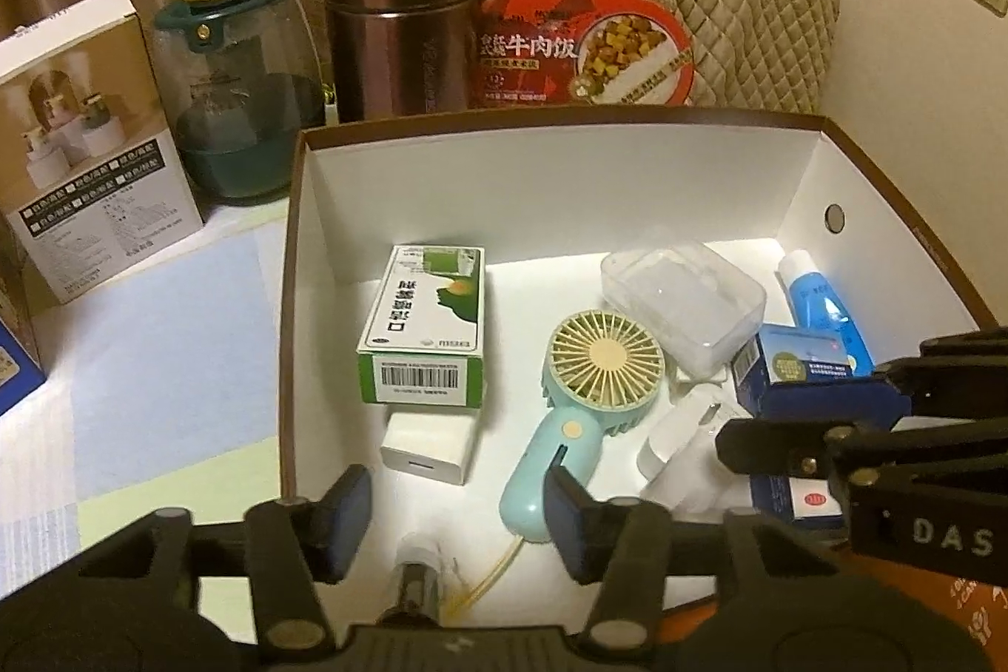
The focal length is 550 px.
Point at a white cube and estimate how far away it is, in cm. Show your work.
Position in the image: (425, 455)
Edge pixels: (385, 431), (474, 449)
Span in pixels = √((474 - 385)² + (449 - 431)²) = 91 px
Physical span ≈ 4.3 cm
Distance = focal length · physical span / span in pixels = 550 · 4.3 / 91 = 26.0 cm
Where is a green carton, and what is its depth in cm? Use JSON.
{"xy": [425, 325], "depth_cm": 25.6}
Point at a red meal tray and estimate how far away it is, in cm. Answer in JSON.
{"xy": [585, 50], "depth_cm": 41.6}
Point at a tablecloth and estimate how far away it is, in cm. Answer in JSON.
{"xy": [140, 391], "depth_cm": 30.0}
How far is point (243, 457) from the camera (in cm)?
27.8
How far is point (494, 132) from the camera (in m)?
0.28
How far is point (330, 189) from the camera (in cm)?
28.9
